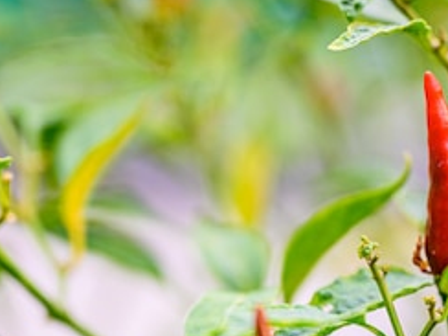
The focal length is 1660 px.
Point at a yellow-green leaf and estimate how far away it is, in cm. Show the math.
Pixel: (90, 180)
Edges: (70, 261), (134, 111)
Size in pixels = √((134 - 70)² + (261 - 111)²) = 163 px
True size ≈ 4.7 cm
Distance from the camera = focal length × true size / size in pixels = 1660 × 4.7 / 163 = 47.9 cm
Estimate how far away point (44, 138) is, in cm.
53.8
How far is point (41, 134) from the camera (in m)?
0.535
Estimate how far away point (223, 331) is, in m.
0.359
